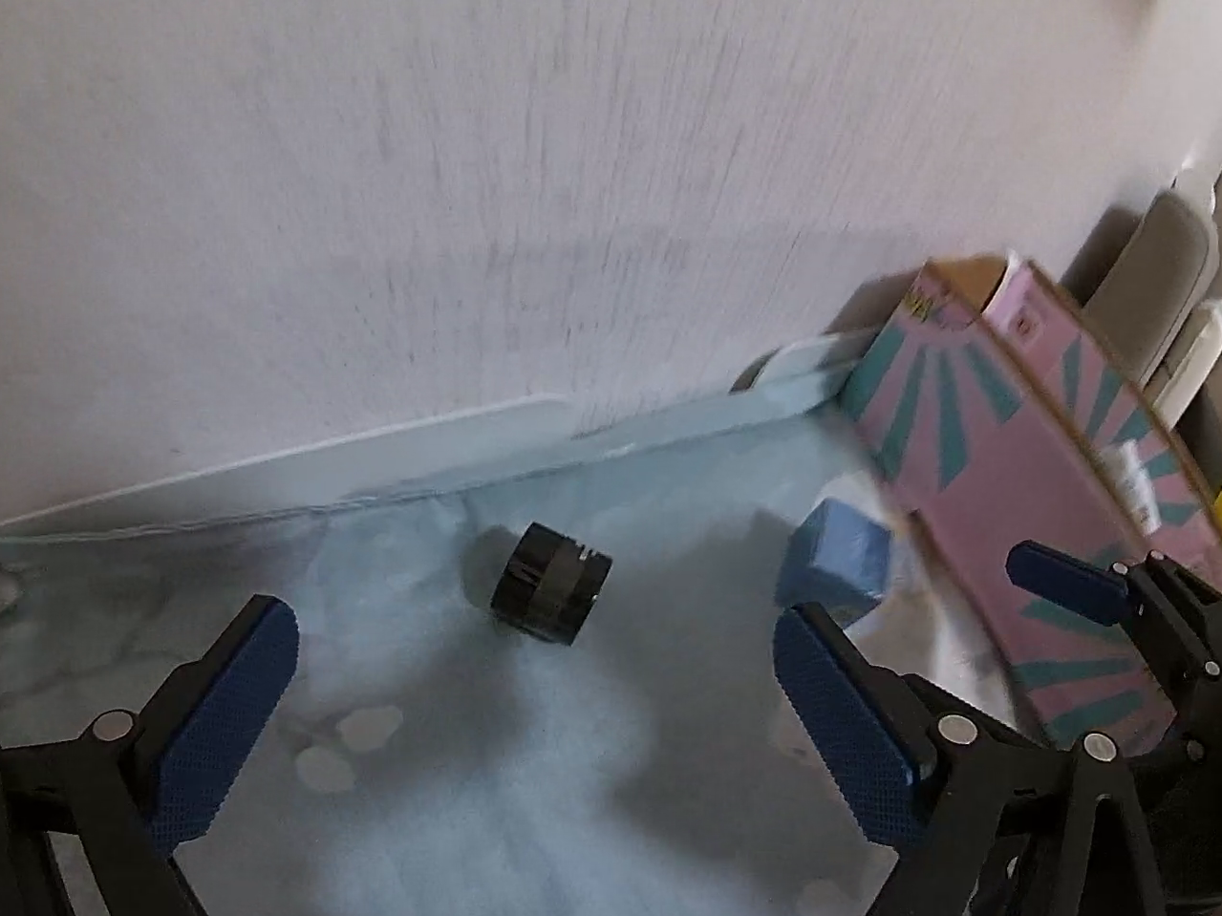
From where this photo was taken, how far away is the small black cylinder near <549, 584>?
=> Depth: 19.5 cm.
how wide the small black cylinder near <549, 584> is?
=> Around 3.3 cm, I'd say.
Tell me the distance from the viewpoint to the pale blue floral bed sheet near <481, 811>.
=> About 17.2 cm.
